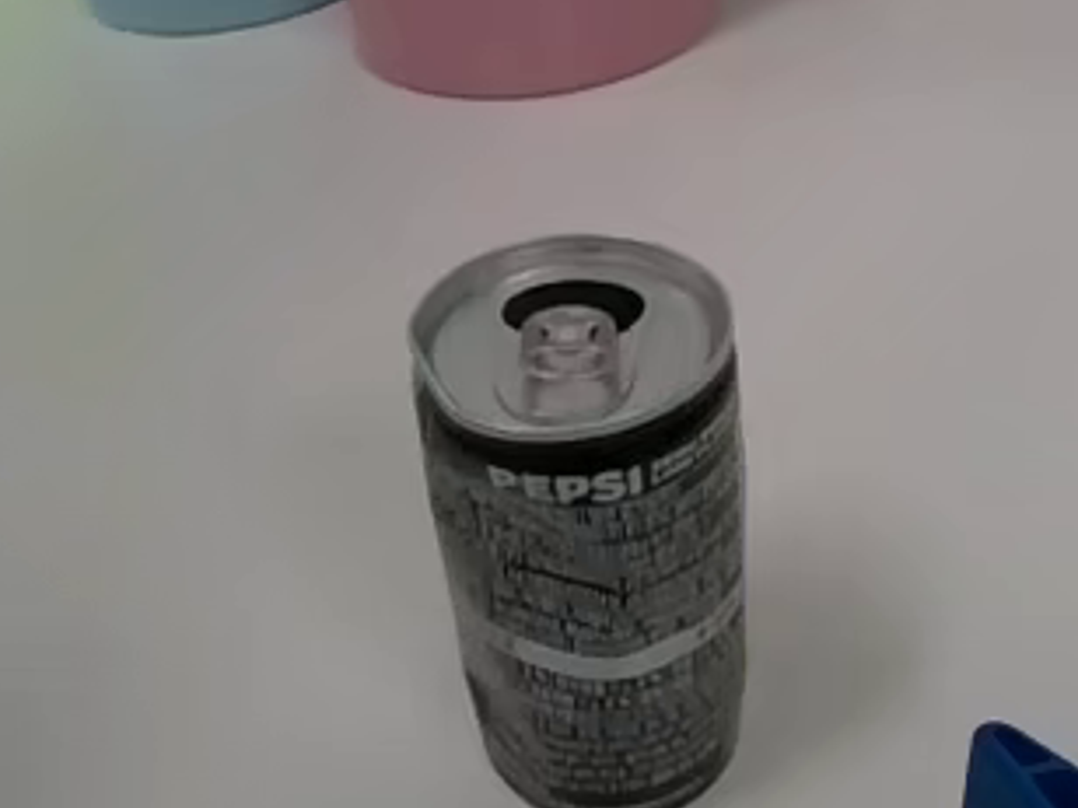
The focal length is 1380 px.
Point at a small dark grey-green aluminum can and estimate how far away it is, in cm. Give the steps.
Position in the image: (586, 571)
Endpoints: (438, 542), (745, 520)
Span in pixels = sqrt((745 - 438)^2 + (542 - 520)^2) = 308 px
Real span ≈ 5.2 cm
Depth = focal length * real span / span in pixels = 1380 * 5.2 / 308 = 23.3 cm
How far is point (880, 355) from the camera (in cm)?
36.2
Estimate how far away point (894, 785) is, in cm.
26.2
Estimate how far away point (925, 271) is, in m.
0.39
